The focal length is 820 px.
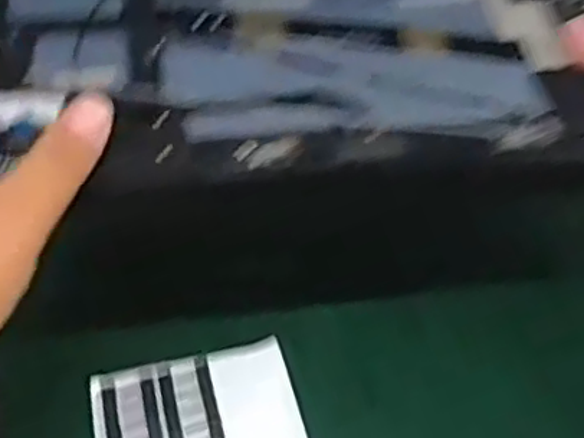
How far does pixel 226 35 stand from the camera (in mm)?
299

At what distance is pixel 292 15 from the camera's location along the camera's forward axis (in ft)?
1.037

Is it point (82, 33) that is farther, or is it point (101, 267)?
point (101, 267)

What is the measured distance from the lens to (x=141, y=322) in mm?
337

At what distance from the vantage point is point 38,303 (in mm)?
324

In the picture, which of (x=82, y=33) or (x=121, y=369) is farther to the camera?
(x=121, y=369)

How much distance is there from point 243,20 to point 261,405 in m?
0.143

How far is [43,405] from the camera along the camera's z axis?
310mm

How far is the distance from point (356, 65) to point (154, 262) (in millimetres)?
118

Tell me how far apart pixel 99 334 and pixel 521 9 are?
21.1cm

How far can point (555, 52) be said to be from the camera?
31.3 cm

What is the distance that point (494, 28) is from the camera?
32.4 cm

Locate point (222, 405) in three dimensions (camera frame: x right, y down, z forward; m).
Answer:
(-0.026, 0.067, 0.313)

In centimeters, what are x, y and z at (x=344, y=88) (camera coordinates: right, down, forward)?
(1.9, -4.6, 28.9)

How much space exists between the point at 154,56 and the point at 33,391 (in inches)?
5.17

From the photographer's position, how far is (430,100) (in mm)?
292

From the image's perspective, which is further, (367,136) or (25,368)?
(25,368)

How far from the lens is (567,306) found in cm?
32.8

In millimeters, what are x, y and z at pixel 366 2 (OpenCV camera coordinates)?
(30, -87, 324)

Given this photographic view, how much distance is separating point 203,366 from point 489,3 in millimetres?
183

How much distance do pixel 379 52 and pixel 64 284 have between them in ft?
0.499
